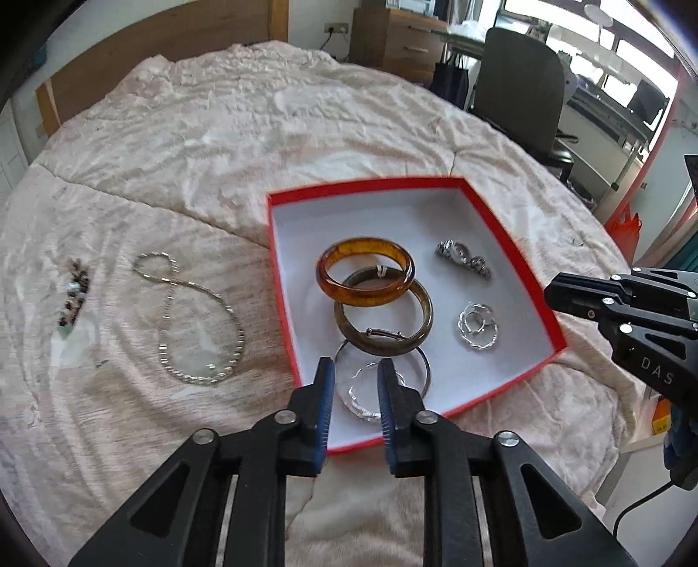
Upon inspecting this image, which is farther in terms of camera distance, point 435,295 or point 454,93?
point 454,93

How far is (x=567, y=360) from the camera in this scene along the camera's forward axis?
189 millimetres

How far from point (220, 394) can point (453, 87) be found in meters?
1.787

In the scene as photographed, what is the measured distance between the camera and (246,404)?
0.157 meters

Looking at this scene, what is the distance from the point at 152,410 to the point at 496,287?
30.6 centimetres

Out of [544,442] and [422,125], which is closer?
[544,442]

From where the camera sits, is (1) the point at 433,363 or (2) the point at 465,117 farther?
(2) the point at 465,117

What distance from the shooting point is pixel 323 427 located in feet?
0.249

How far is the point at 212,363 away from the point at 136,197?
27.1 centimetres

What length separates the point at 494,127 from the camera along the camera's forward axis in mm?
812

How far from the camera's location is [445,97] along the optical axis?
3.998 feet

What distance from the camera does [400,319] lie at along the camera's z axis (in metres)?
0.203

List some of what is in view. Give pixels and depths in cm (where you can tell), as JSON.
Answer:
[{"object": "dark chair", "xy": [518, 87]}, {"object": "clear bracelet", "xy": [358, 410]}, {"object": "watch", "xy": [464, 257], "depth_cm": 23.5}, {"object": "wooden dresser", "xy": [392, 39]}, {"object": "thin silver bangle", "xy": [428, 371]}, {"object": "red box", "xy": [279, 244]}]

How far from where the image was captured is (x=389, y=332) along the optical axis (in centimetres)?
19.3

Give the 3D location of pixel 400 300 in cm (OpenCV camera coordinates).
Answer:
(3.6, 0.3, 21.1)

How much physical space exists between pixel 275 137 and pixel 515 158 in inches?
15.74

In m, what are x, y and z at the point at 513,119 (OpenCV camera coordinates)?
(0.613, -0.687, 0.738)

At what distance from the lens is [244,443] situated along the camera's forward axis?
0.225 feet
